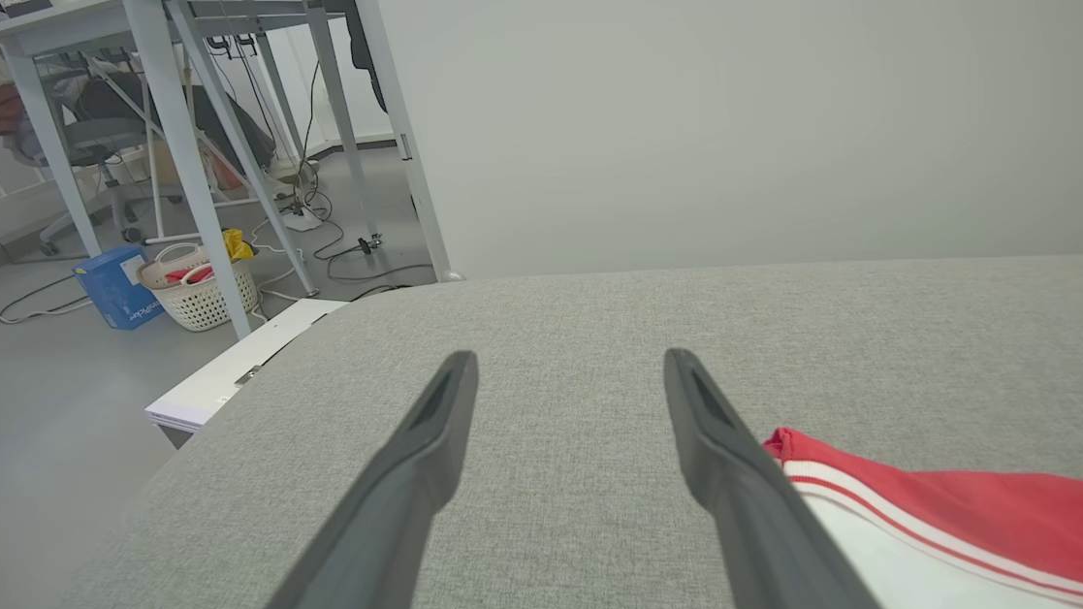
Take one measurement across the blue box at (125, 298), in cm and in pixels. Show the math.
True span ≈ 22.7 cm
Endpoints: (104, 252), (138, 325)
Span in pixels = sqrt((138 - 104)^2 + (325 - 252)^2) = 81 px
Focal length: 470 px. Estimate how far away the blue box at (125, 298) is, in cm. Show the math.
Depth = focal length * true span / span in pixels = 470 * 22.7 / 81 = 131.7 cm
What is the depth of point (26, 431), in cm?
109.2
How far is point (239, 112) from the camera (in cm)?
212.4
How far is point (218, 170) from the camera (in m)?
2.398
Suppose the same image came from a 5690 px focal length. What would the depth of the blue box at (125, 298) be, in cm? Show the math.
Depth = focal length * true span / span in pixels = 5690 * 22.7 / 81 = 1594.6 cm
